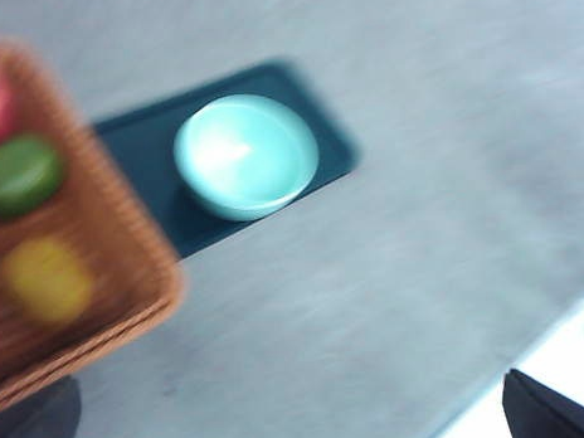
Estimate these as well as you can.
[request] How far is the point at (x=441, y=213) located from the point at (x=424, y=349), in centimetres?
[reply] Roughly 16.5 centimetres.
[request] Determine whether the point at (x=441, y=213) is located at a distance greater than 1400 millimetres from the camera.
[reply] No.
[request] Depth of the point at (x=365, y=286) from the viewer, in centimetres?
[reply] Roughly 55.5 centimetres.
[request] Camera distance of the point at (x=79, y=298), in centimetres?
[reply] Roughly 43.3 centimetres.
